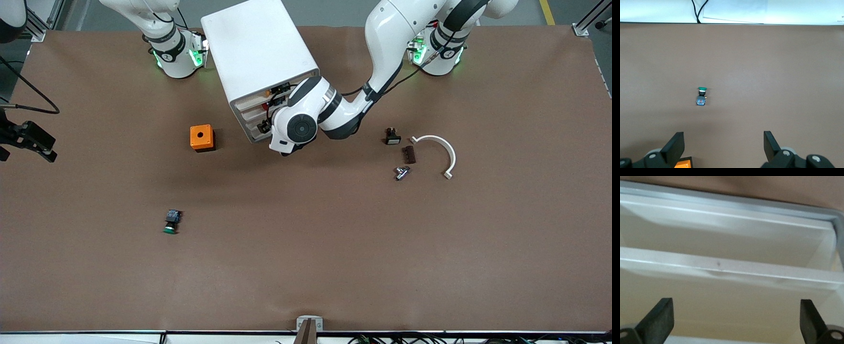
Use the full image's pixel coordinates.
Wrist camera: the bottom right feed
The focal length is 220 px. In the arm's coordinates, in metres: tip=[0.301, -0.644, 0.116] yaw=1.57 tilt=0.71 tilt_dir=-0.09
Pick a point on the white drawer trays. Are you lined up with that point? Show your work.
White drawer trays: pixel (714, 267)
Where the gripper would land if lowered straight down: (740, 275)
Gap right in the image: about -0.021 m
Gap up in the image: about 0.009 m
Image right, in the arm's axes = (cos(yaw), sin(yaw)) = (cos(1.57), sin(1.57)) = (0.001, 1.000)
Image up, in the arm's axes = (-sin(yaw), cos(yaw)) = (-1.000, 0.001)
Move = gap right * image right + gap up * image up = -0.021 * (0.001, 1.000) + 0.009 * (-1.000, 0.001) = (-0.009, -0.021) m
Goal = tip + move = (0.301, -0.644) + (-0.009, -0.021) = (0.292, -0.665) m
Length of the move = sqrt((-0.009)^2 + (-0.021)^2) = 0.023 m
Lined up (within 0.02 m)? 0.023 >= 0.02, so no
